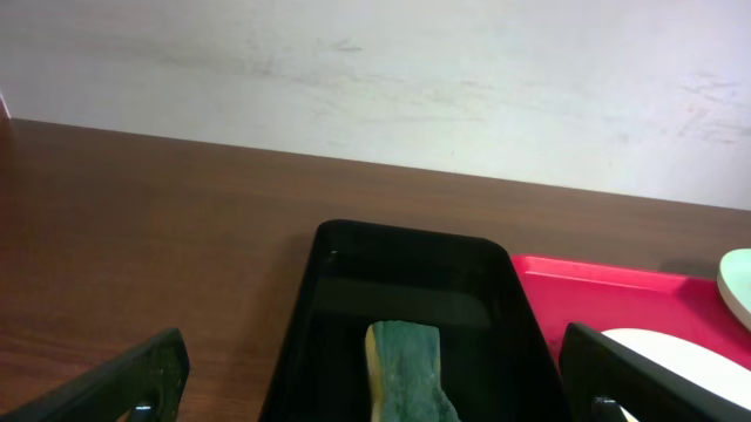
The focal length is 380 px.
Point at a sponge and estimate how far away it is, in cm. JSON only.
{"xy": [403, 344], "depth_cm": 27.1}
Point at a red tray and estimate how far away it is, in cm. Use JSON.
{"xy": [603, 297], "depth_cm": 39.8}
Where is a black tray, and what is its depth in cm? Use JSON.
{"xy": [387, 273], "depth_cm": 38.1}
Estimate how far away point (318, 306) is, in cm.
33.2
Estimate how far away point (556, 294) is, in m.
0.391
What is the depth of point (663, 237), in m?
0.538
